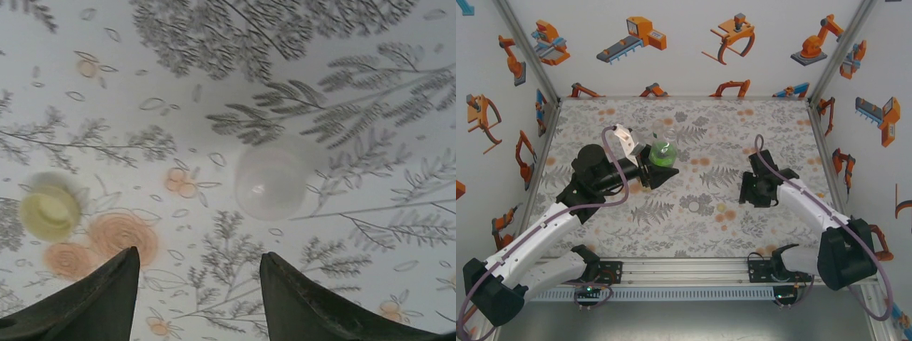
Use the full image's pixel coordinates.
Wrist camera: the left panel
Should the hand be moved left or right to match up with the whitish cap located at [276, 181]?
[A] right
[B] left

[A] right

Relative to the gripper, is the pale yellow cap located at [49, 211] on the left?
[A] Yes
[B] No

[A] Yes

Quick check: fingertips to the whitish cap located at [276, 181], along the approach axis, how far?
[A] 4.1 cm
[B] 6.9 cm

[A] 4.1 cm

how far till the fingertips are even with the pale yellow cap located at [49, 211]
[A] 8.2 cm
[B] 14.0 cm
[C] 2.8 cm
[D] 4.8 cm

[D] 4.8 cm

